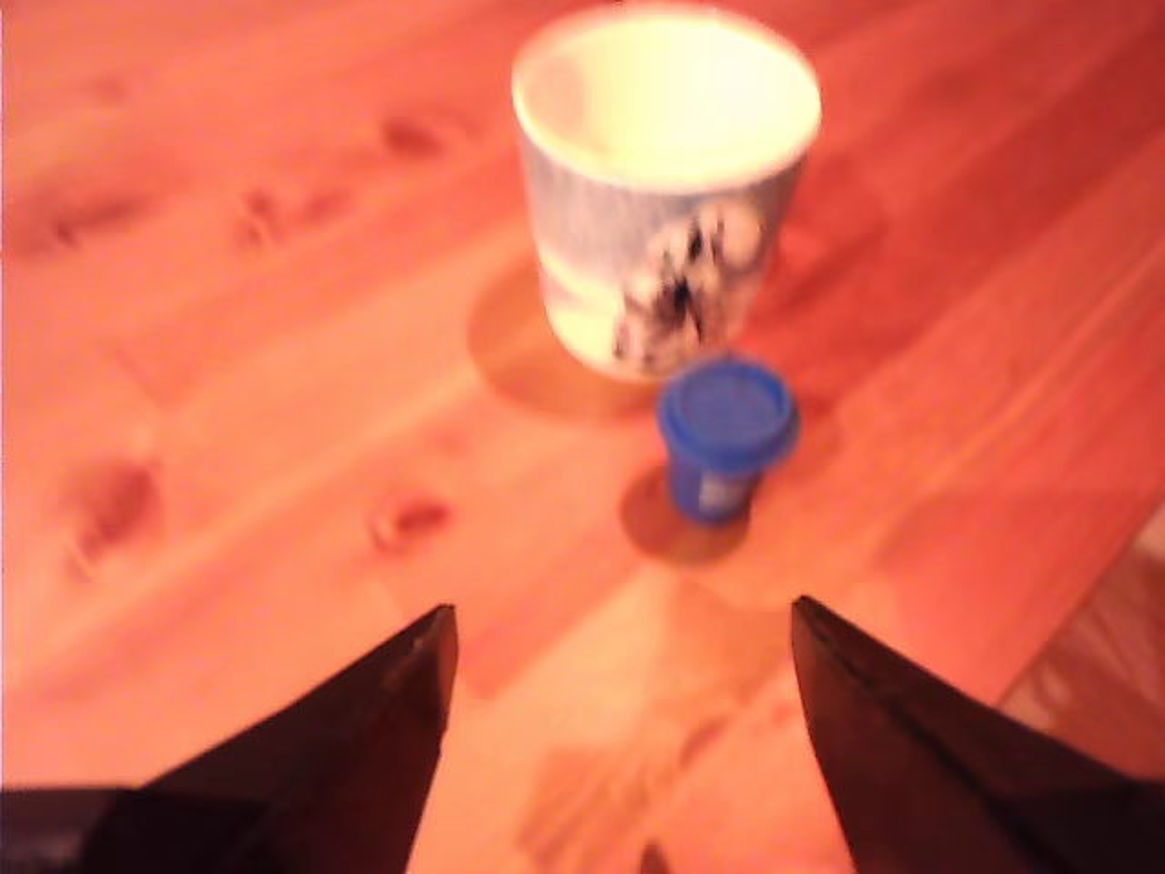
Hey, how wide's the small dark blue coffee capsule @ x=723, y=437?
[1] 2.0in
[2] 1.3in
[2]
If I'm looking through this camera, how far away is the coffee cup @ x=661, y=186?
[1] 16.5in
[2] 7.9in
[2]
